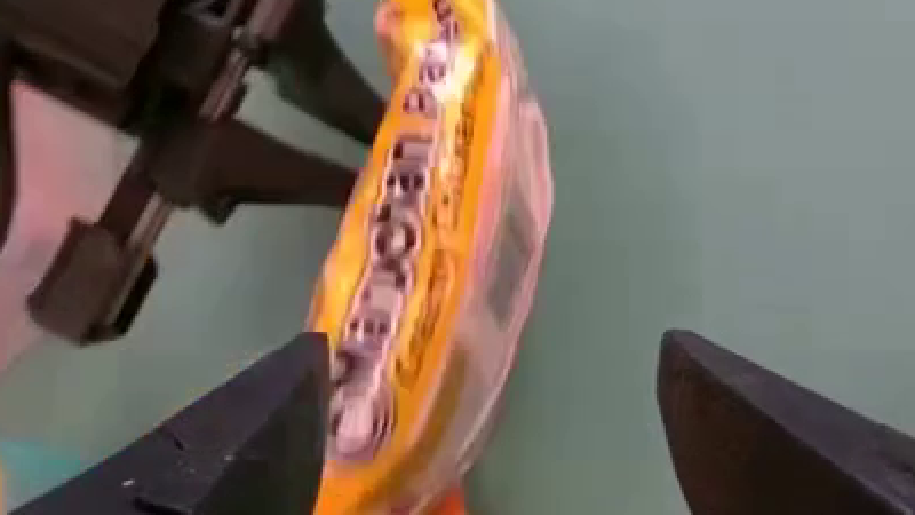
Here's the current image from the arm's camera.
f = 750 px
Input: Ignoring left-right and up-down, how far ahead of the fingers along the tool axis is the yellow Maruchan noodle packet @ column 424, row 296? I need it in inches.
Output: 1.6 inches.
